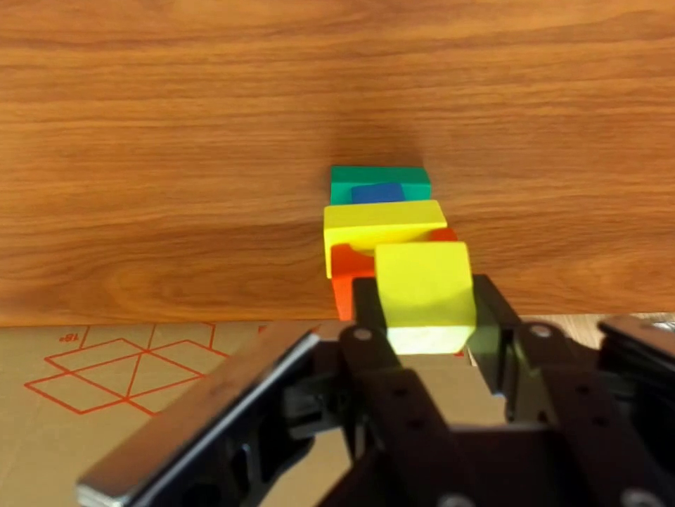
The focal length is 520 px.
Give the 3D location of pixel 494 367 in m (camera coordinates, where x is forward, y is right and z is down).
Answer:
(0.141, 0.043, 0.031)

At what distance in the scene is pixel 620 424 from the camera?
0.287 feet

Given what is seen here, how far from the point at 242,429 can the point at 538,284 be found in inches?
12.66

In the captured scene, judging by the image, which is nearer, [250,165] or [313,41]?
[313,41]

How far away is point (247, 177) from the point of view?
13.21 inches

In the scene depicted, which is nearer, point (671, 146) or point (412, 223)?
point (412, 223)

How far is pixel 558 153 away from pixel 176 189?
0.247 meters

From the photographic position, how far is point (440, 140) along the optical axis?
1.056 feet

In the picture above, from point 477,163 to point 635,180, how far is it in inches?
4.11

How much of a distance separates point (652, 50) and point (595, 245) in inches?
4.97

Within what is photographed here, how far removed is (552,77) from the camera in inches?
11.91

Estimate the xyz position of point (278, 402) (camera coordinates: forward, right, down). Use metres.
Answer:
(0.110, -0.013, 0.032)

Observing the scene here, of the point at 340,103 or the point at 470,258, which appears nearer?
the point at 340,103

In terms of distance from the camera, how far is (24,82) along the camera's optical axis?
1.006 feet

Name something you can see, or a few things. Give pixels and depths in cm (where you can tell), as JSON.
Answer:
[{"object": "cardboard", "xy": [102, 443]}, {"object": "tower", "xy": [382, 219], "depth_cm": 25.9}, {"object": "triangular block", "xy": [426, 296], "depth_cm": 16.0}, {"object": "red arch", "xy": [351, 265], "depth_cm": 24.0}]

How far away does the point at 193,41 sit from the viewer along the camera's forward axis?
29.6 cm

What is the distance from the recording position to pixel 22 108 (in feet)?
1.028

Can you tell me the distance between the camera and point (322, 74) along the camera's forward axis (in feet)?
0.998
